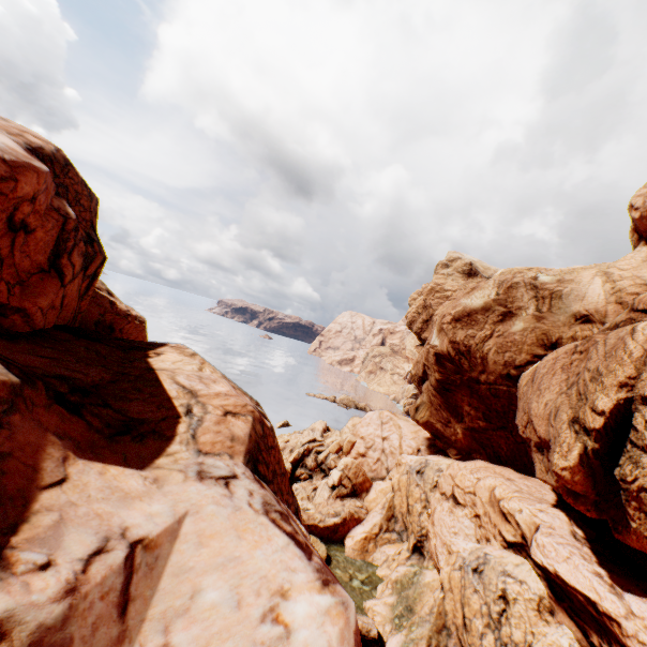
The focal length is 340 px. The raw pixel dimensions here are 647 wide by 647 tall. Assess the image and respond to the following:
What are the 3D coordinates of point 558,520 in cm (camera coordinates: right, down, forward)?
(1161, 971, 1673)

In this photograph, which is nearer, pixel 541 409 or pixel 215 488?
pixel 215 488

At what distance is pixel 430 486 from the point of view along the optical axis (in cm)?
2807

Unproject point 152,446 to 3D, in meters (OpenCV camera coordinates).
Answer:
(-4.90, 3.53, 9.94)

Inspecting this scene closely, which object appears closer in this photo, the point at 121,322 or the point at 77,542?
the point at 77,542

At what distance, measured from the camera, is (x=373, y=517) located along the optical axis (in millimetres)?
31169

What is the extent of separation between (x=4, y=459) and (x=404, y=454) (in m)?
31.9

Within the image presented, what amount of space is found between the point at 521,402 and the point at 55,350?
888 inches

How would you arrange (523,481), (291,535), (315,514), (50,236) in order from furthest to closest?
(315,514) > (523,481) > (50,236) > (291,535)

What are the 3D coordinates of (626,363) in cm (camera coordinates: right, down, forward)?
(1074, 144, 1198)

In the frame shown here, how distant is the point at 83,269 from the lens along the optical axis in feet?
52.5

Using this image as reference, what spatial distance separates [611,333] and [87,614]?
18641mm

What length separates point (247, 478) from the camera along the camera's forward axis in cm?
1051

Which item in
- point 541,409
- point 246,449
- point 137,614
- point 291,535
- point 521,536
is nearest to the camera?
point 137,614

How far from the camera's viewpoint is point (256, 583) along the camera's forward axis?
7.60 m

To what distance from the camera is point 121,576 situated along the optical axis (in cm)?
648

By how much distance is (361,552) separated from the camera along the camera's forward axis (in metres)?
28.9

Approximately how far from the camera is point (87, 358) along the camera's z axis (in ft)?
40.3

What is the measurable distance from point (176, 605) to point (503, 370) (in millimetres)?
21968

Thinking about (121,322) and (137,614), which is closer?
(137,614)

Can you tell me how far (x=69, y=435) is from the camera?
845 centimetres

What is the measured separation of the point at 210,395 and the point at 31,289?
7.29 metres

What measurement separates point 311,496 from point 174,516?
1171 inches
